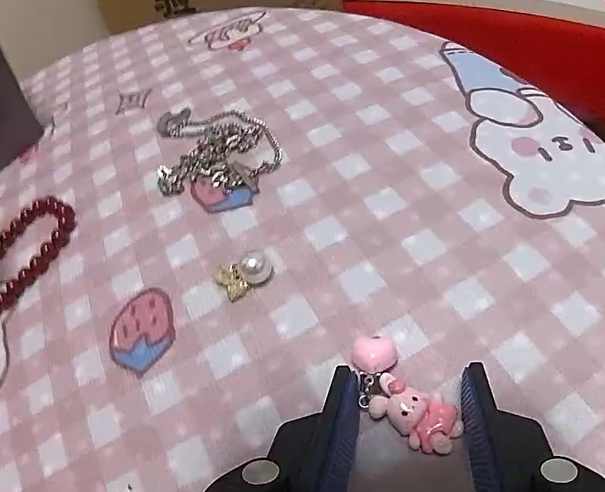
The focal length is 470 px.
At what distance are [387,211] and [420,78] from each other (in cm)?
8.8

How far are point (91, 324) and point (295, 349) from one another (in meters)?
0.079

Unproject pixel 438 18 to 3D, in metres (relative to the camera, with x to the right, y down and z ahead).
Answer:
(0.304, -0.558, 1.024)

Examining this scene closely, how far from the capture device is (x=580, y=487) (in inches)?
2.42

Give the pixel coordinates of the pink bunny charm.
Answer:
(414, 412)

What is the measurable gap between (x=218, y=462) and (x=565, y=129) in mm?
181

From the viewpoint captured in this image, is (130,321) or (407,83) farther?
(407,83)

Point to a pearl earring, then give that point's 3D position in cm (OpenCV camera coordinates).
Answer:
(246, 274), at (-1.8, 0.9, 15.2)

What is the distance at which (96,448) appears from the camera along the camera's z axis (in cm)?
12.9

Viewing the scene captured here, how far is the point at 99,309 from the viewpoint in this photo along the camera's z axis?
0.162m

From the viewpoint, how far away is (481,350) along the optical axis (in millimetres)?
124

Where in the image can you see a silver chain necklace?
(219, 152)

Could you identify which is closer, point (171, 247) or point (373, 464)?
point (373, 464)

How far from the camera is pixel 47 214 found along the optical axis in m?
0.206

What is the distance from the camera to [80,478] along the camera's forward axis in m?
0.124

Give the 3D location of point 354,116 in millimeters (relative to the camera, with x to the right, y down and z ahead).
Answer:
(21, -56, 200)

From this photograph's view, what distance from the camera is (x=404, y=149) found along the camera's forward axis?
0.181 m

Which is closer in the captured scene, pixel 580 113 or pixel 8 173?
pixel 8 173

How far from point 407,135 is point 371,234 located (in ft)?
0.177

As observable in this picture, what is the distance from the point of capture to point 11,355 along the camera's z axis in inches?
6.25
